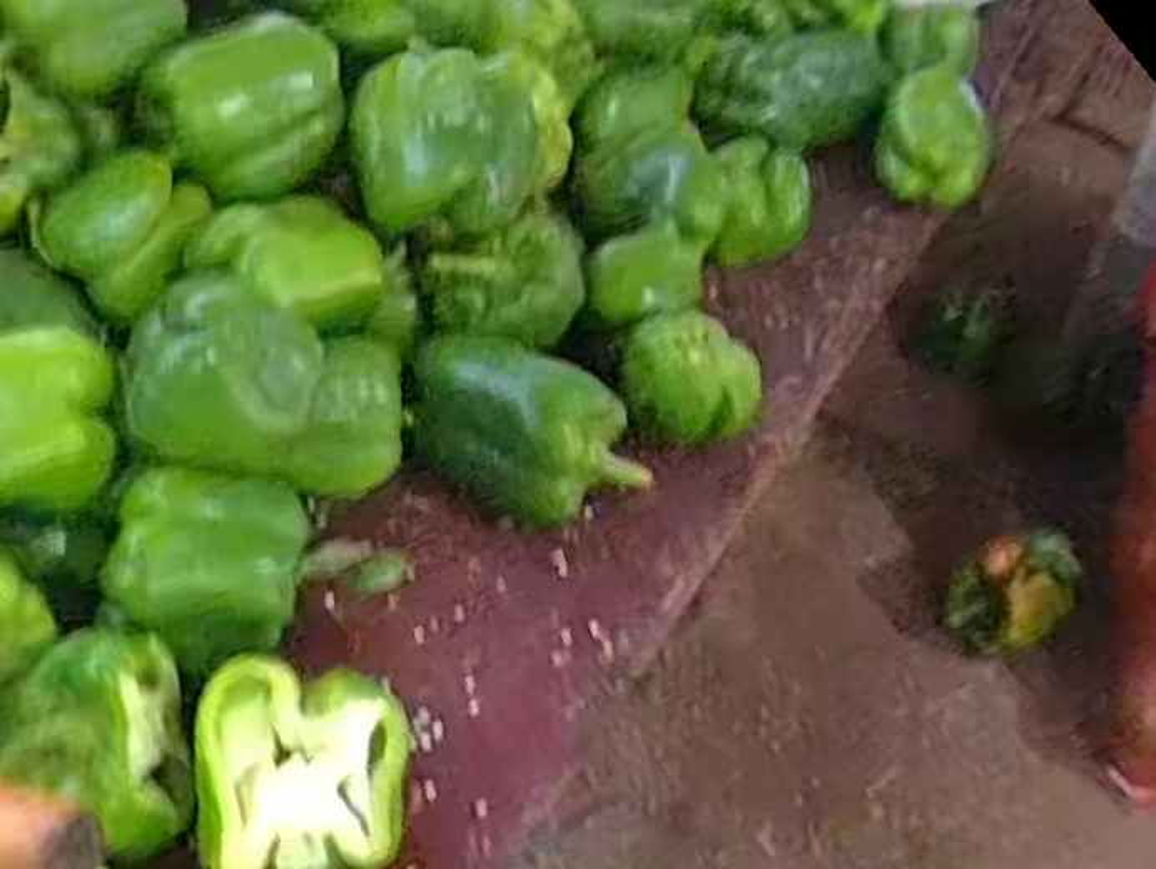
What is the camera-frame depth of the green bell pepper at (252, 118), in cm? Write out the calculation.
Opposite edges: (134, 107), (345, 107)
True size across the view ≈ 11.8 cm
Apparent size = 345 − 134 = 211 px
Focal length ≈ 1220 px
Depth = focal length × true size ÷ apparent size = 1220 × 11.8 ÷ 211 = 68.2 cm
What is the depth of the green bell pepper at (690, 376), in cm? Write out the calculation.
Opposite edges: (617, 376), (762, 376)
True size across the view ≈ 8.7 cm
Apparent size = 762 − 617 = 145 px
Depth = focal length × true size ÷ apparent size = 1220 × 8.7 ÷ 145 = 73.2 cm
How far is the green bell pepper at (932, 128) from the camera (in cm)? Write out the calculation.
Opposite edges: (936, 64), (936, 207)
True size across the view ≈ 11.8 cm
Apparent size = 207 − 64 = 143 px
Depth = focal length × true size ÷ apparent size = 1220 × 11.8 ÷ 143 = 100.7 cm
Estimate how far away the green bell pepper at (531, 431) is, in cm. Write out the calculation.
Opposite edges: (412, 394), (652, 480)
True size across the view ≈ 14.1 cm
Apparent size = √((652 − 412)² + (480 − 394)²) = 255 px
Depth = focal length × true size ÷ apparent size = 1220 × 14.1 ÷ 255 = 67.5 cm
